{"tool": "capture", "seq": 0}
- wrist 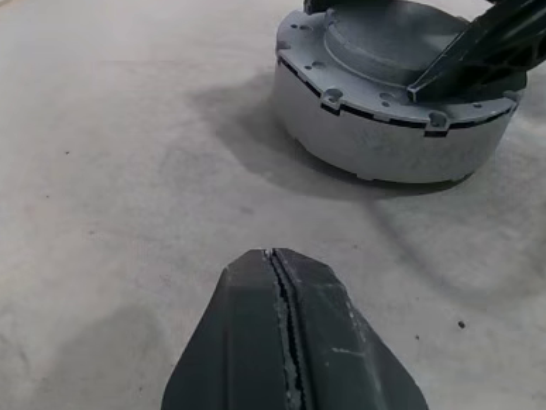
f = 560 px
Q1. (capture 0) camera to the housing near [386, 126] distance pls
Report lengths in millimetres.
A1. 193 millimeters

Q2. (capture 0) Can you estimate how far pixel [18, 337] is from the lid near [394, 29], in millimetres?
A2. 174 millimeters

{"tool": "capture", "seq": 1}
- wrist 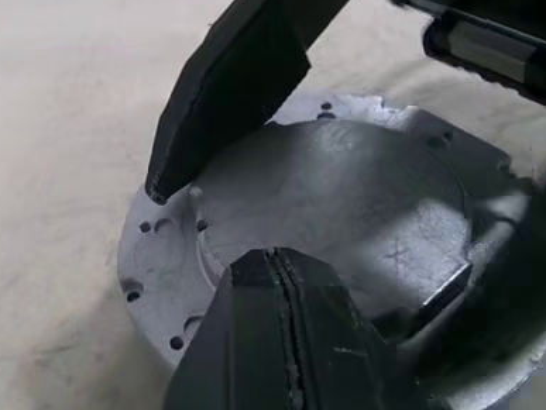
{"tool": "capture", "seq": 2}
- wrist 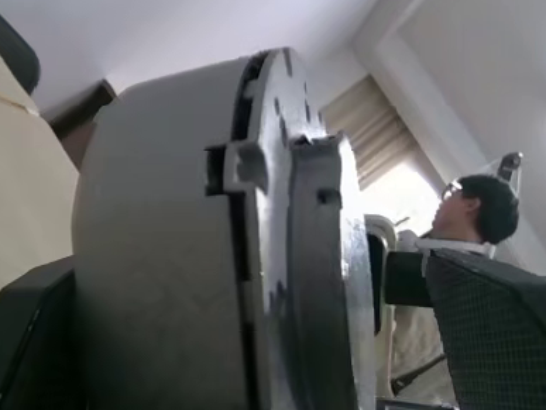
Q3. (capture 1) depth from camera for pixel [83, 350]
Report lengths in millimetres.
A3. 142 millimeters

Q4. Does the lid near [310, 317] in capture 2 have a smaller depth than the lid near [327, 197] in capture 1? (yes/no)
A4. Yes

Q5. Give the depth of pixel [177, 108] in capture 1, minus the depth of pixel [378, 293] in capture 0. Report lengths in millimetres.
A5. -44 millimeters

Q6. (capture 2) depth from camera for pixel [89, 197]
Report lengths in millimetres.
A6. 82 millimeters

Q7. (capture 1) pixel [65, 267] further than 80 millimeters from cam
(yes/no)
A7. Yes

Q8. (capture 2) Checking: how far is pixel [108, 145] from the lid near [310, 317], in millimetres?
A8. 41 millimeters

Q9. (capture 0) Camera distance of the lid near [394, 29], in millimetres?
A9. 222 millimeters

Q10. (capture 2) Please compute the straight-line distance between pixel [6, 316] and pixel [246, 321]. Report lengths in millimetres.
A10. 32 millimeters

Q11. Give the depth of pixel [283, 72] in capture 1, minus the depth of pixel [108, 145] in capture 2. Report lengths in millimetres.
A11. 50 millimeters

